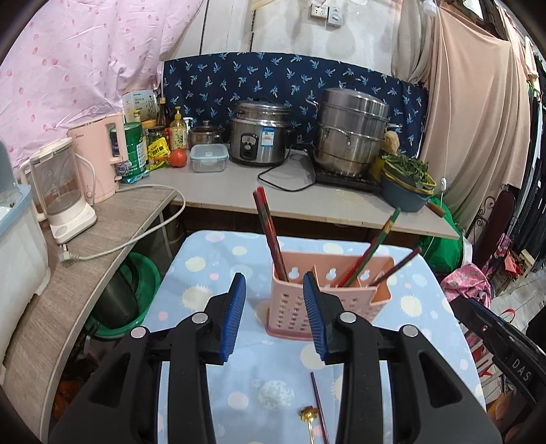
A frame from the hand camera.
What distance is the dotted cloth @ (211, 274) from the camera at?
I'd say 0.418 metres.
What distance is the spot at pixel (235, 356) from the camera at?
I'd say 0.279 metres.
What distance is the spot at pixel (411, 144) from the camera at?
I'd say 0.866 metres.
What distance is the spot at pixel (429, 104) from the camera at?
I'd say 0.751 metres.
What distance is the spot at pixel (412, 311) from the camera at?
I'd say 0.357 metres.
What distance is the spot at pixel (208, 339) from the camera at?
I'd say 0.068 metres.
